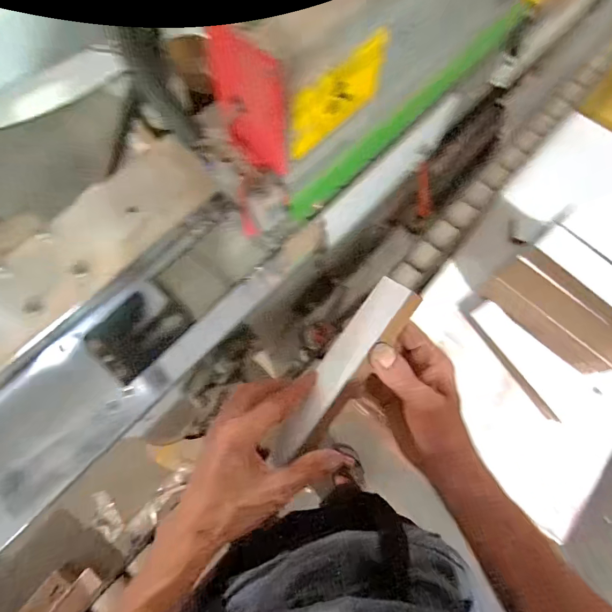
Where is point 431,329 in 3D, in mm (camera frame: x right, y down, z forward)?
(198, 38, 619)

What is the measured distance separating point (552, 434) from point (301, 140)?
530 mm

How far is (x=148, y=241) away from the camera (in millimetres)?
470

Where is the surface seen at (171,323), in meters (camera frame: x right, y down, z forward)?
(-0.153, 0.020, 0.444)

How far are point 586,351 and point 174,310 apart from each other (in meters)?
0.542

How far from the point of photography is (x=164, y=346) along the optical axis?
441 millimetres

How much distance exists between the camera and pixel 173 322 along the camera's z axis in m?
0.444

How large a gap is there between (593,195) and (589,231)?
0.076 meters

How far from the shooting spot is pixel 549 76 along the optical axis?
906mm

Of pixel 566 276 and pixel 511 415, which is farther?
pixel 511 415

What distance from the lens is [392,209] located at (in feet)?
2.316

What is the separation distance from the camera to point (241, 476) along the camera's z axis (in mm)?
291

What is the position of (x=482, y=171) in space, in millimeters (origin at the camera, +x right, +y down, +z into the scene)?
(262, -199, 581)

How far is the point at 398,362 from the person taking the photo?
12.44 inches

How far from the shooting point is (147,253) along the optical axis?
1.536 feet

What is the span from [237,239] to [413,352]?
26.0 cm

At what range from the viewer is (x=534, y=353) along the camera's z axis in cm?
58.8

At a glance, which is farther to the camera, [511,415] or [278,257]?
[511,415]

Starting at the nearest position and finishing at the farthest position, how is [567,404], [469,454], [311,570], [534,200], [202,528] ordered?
[202,528], [469,454], [311,570], [567,404], [534,200]

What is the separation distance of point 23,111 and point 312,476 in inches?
26.22

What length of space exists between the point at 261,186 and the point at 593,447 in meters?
0.580

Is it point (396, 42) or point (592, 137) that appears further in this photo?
point (592, 137)

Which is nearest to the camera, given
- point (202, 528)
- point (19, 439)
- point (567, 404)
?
point (202, 528)
